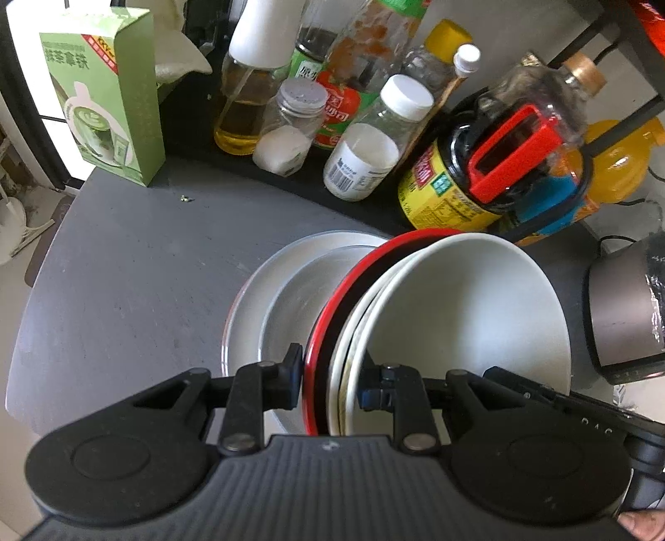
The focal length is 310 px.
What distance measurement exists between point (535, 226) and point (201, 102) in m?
0.383

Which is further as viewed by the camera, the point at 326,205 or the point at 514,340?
the point at 326,205

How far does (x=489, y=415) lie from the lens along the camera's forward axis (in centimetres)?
6.5

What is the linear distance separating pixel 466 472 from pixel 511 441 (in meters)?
0.016

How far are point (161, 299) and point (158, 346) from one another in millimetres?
41

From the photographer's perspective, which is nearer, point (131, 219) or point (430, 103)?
point (430, 103)

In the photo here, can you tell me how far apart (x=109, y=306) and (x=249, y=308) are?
0.439 ft

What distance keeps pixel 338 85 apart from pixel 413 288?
19.0 centimetres

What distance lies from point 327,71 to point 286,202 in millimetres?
137

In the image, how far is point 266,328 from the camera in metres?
0.214

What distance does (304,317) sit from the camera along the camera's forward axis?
244 millimetres

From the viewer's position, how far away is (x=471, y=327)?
0.626ft

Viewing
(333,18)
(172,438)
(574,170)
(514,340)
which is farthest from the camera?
(574,170)

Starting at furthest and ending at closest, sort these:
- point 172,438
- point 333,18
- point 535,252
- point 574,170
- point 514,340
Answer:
point 535,252 → point 574,170 → point 333,18 → point 514,340 → point 172,438

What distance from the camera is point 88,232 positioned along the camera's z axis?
223 mm

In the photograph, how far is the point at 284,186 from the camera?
11.77 inches

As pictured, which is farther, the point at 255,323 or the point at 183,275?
the point at 183,275

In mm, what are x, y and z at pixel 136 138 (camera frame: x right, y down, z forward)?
(-158, -114, 198)

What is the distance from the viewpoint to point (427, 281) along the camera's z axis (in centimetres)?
18.0

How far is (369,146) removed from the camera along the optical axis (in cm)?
25.6

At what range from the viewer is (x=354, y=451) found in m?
0.057

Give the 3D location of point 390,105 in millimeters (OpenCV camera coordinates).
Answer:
(47, -133, 209)

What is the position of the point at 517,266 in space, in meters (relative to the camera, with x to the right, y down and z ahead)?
(0.113, -0.007, 0.161)
